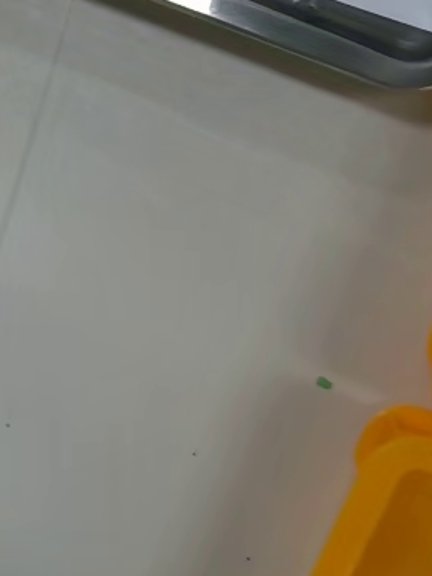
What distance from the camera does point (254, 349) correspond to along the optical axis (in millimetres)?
316

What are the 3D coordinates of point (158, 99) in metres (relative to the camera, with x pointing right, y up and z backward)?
(-0.028, 0.093, -0.310)

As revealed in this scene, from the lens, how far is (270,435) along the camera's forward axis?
32.1cm

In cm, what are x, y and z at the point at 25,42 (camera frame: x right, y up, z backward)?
(-9.7, 12.5, -31.9)

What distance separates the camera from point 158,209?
316 millimetres

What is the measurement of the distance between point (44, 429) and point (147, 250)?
0.120 metres

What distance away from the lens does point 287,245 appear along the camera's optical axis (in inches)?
12.06

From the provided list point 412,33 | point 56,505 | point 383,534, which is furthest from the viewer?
point 56,505

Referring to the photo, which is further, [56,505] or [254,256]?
[56,505]

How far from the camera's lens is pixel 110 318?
328 millimetres

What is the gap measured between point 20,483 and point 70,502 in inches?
1.24

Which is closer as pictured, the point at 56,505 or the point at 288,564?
the point at 288,564

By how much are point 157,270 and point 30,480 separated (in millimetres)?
147

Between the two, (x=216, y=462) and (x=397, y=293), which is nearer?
(x=397, y=293)

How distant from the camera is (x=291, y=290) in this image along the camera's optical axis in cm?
30.9

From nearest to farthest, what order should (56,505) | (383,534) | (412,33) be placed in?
1. (412,33)
2. (383,534)
3. (56,505)

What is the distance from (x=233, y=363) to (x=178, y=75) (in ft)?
0.483

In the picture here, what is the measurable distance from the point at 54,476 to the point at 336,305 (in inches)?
7.36

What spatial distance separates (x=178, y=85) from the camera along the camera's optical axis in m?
0.308

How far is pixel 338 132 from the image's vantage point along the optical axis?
29.7cm

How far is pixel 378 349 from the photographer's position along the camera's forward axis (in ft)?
1.002

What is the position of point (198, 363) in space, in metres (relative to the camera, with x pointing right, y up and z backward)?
(-0.009, -0.040, -0.322)

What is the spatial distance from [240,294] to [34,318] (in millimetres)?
115
